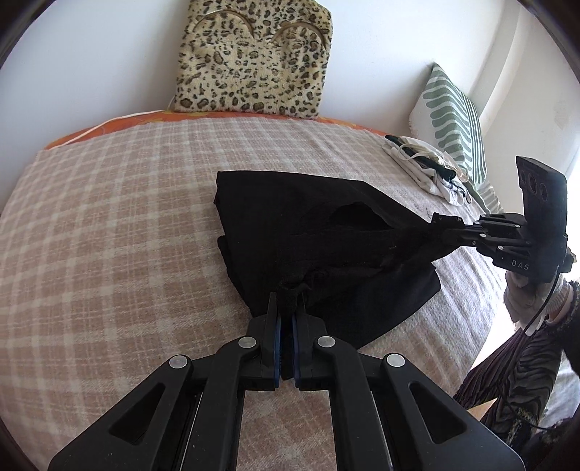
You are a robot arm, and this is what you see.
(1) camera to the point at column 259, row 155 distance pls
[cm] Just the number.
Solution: 31.6
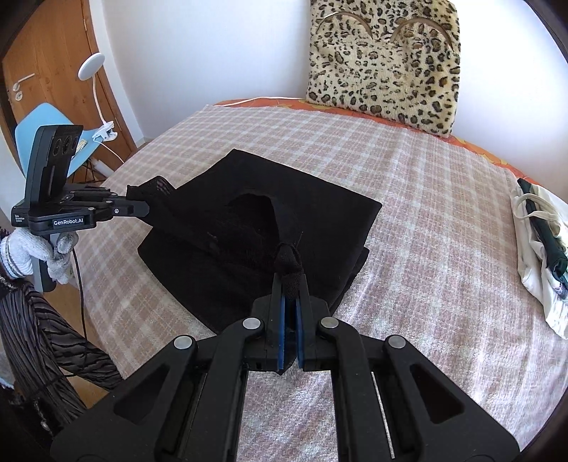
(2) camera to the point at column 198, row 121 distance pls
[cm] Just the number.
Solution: 53.4
